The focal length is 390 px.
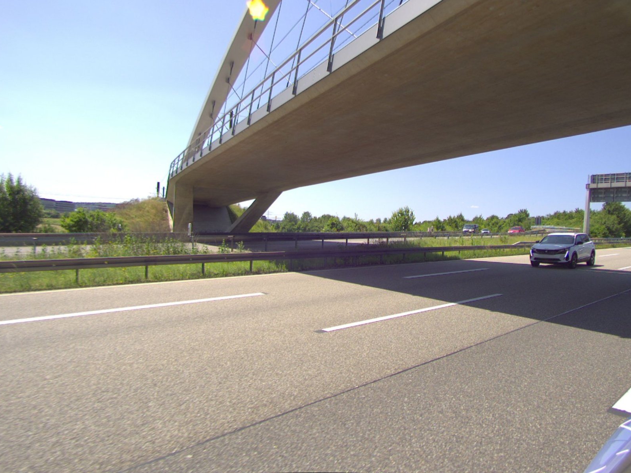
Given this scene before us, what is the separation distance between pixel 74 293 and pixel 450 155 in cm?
1832

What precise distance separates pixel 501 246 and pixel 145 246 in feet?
80.4

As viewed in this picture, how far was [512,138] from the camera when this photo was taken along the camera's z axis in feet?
55.1

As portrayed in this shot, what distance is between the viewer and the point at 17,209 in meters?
26.2

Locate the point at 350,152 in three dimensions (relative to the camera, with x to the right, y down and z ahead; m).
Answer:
(1.94, -4.43, 21.43)

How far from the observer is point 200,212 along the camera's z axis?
2172 inches

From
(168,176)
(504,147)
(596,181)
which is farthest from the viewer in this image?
(596,181)

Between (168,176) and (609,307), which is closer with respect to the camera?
(609,307)

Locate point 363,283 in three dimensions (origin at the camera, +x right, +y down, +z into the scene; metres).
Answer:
(1.43, 1.36, 11.75)

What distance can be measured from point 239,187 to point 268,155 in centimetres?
1700

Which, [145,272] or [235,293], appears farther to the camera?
[145,272]

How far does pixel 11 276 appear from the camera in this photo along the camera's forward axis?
36.7ft

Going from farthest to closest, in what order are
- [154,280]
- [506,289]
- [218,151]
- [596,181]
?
[596,181] > [218,151] > [154,280] > [506,289]

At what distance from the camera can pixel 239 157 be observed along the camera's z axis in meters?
23.4

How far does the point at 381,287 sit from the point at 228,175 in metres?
23.8

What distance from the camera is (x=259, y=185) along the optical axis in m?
38.7

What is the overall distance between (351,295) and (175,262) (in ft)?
22.4

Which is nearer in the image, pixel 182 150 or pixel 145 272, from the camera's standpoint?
pixel 145 272

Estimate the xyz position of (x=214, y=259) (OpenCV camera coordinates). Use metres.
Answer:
(-3.67, 0.82, 14.24)

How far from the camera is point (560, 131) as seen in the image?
15683 mm

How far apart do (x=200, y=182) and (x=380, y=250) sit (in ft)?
72.0

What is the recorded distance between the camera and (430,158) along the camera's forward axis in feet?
72.6

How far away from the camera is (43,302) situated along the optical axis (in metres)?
8.61
